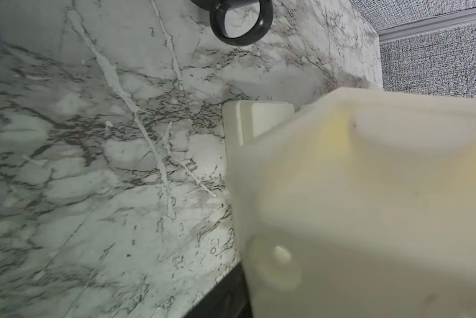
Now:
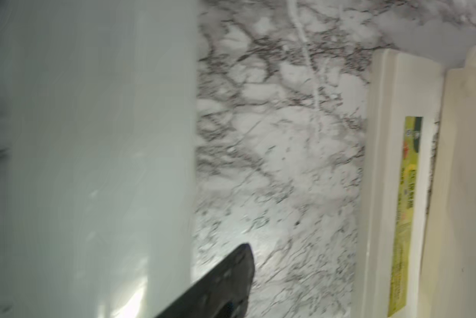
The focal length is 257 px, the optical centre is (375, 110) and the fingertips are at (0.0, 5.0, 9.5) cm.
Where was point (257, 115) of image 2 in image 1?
[77, 216]
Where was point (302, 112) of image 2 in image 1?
[146, 192]
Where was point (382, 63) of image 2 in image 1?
[237, 114]
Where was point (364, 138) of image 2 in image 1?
[229, 195]
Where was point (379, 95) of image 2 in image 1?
[239, 146]
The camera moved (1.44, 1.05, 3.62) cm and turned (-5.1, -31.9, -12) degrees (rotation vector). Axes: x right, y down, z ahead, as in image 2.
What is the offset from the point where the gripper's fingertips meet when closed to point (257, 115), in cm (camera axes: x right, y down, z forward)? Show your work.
Same point in image 1: (77, 216)
Lens distortion: small
With the camera's turn undone = (77, 216) rotated by (5.1, 31.9, 12) degrees = (290, 130)
Shift in x = 290 - 257 = 33 px
Pixels from centre = 290 - 375 = -85 px
Depth = (focal length * move right - pixels from centre * move ahead) / shift = (257 * 1.44 - (-85) * 3.62) / 33 = (370.08 - (-307.7)) / 33 = 677.78 / 33 = 20.5 cm
Right of the camera = (x - centre x) * depth / focal length = (257 - 375) * 20.5 / 257 = -9.4 cm
Down from the camera = (y - centre y) * depth / focal length = (115 - 110) * 20.5 / 257 = 0.4 cm
From the fingertips = (right, down, depth) - fingertips = (-9.4, 0.4, 20.5) - (0.0, 5.0, 9.5) = (-9.4, -4.6, 11.0) cm
Between the fingers? no
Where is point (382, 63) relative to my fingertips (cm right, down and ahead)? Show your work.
Same point in image 1: (237, 114)
Lens distortion: small, but non-square pixels can throw off triangulation
Estimated depth ≈ 26.9 cm
Right of the camera ≈ 0.7 cm
Down from the camera ≈ -4.6 cm
From the fingertips = (right, down, depth) - fingertips = (0.7, -4.6, 26.9) - (0.0, 5.0, 9.5) = (0.7, -9.6, 17.4) cm
Between the fingers? no
